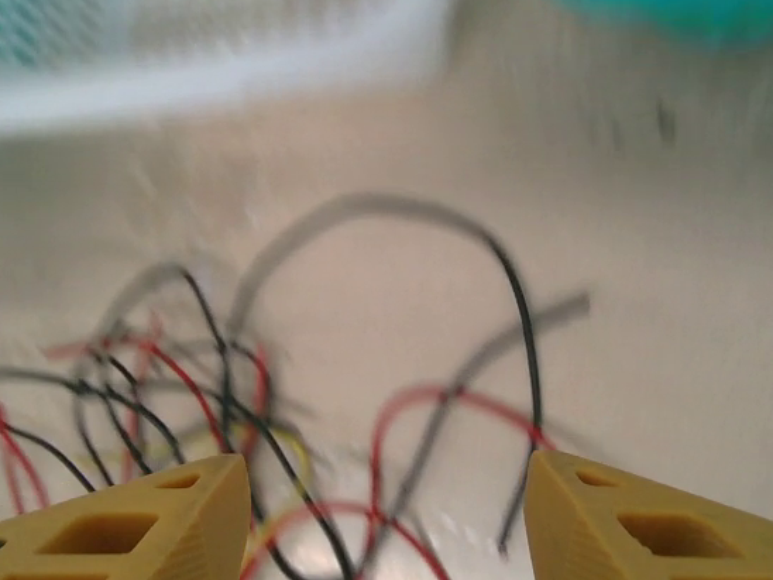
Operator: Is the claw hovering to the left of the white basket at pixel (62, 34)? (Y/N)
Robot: N
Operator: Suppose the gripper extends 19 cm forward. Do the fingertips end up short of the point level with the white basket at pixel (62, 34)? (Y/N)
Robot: Y
